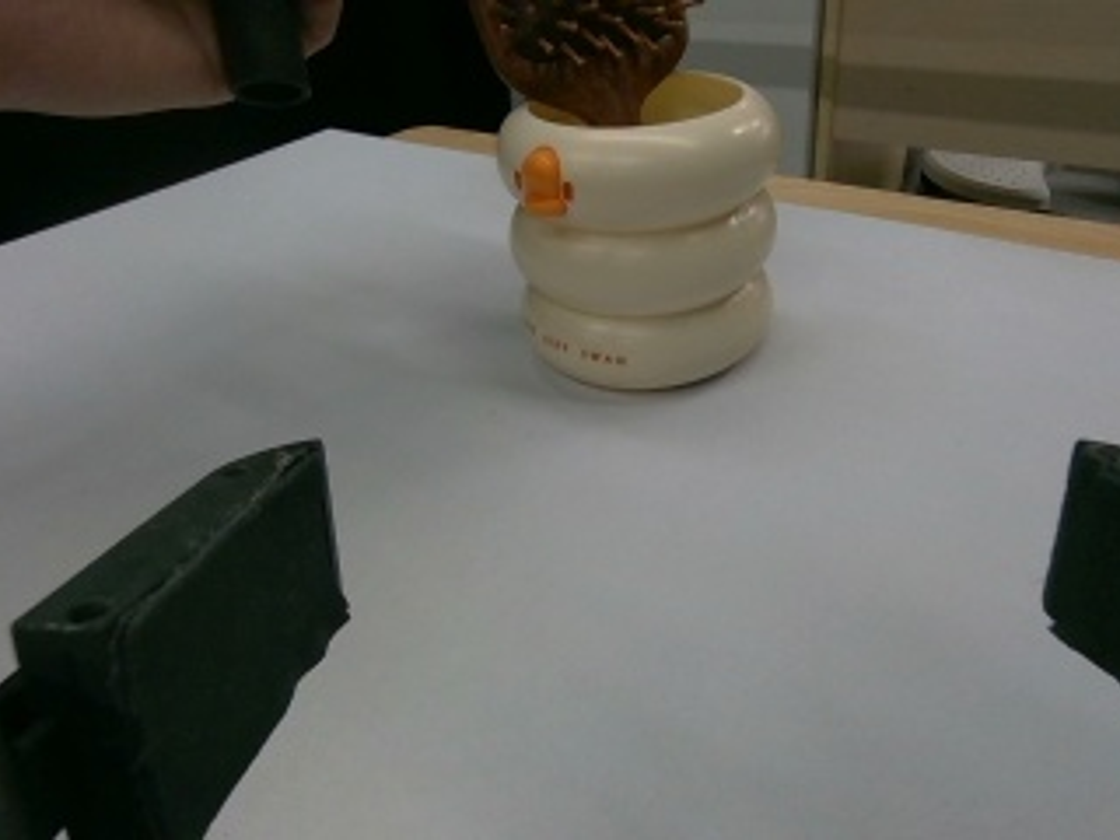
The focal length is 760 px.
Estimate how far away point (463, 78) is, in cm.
133.5
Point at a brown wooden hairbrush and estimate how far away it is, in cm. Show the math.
Position in the image: (582, 54)
Edges: (495, 63), (677, 63)
Size in pixels = 677 − 495 = 182 px
Real size ≈ 6.7 cm
Distance = focal length × real size ÷ size in pixels = 760 × 6.7 ÷ 182 = 28.0 cm
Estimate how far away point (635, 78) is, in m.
0.280
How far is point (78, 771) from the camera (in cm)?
5.8
